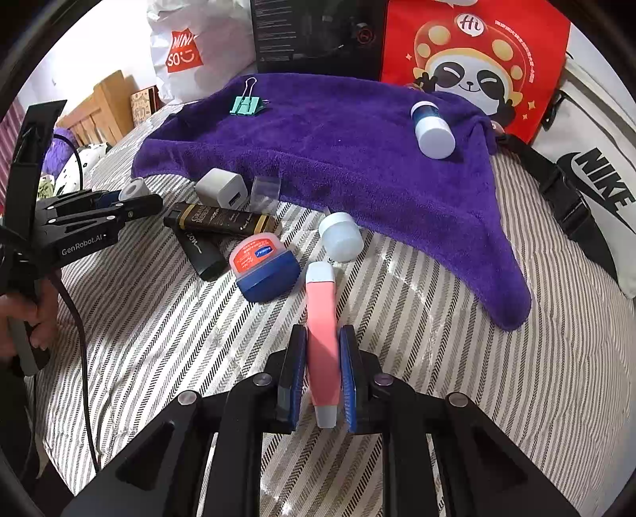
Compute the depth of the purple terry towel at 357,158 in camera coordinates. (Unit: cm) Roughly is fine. About 20 centimeters
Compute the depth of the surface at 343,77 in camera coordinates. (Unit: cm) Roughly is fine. About 25 centimeters
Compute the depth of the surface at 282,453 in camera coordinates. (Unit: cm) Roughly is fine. About 10 centimeters
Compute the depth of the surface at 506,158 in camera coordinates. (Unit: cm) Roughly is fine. About 22 centimeters
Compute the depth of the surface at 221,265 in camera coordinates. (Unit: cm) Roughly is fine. About 15 centimeters
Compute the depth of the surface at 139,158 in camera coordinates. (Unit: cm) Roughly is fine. About 20 centimeters
